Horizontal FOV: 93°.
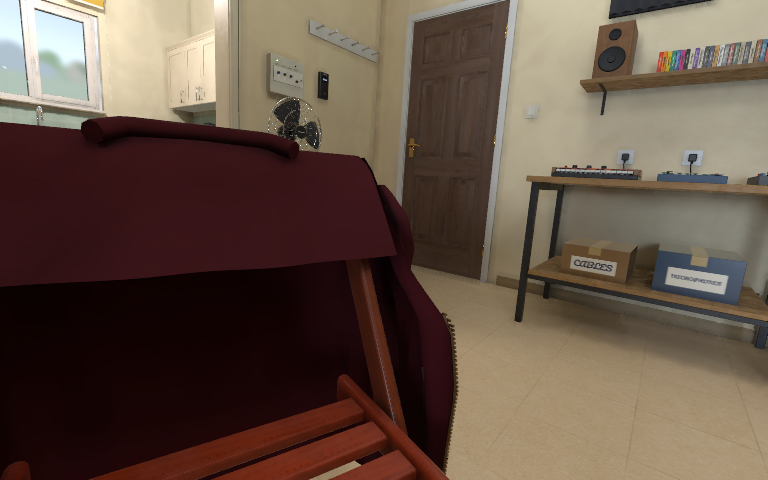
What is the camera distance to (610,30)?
6.572 ft

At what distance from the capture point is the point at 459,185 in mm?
2879

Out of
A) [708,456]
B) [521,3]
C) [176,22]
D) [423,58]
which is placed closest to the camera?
[708,456]

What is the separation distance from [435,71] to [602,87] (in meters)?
1.240

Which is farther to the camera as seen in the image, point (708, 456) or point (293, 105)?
point (293, 105)

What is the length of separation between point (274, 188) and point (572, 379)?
1480 millimetres

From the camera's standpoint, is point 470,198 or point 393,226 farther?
point 470,198

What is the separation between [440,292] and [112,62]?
489.1 centimetres

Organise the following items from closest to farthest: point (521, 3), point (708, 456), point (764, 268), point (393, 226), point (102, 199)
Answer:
point (102, 199)
point (393, 226)
point (708, 456)
point (764, 268)
point (521, 3)

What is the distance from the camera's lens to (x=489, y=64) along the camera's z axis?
2643 millimetres

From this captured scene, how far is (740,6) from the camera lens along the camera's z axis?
1.851 m

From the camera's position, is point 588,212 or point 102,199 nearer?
point 102,199

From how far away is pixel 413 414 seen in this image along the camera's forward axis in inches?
20.84

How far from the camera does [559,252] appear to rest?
8.137ft

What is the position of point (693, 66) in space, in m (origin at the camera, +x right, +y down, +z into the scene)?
(1.544, -0.865, 1.838)

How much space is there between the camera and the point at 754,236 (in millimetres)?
1900

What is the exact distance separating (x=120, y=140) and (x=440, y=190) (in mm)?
2703

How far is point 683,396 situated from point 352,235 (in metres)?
1.599

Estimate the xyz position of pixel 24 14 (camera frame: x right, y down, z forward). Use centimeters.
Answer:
(-379.1, -237.8, 388.5)

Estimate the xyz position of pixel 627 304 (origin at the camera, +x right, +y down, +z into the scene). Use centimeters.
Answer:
(149.4, 39.6, 226.0)

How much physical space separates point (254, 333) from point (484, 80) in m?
2.631

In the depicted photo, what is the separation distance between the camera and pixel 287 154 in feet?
1.574

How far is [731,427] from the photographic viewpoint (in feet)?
3.997
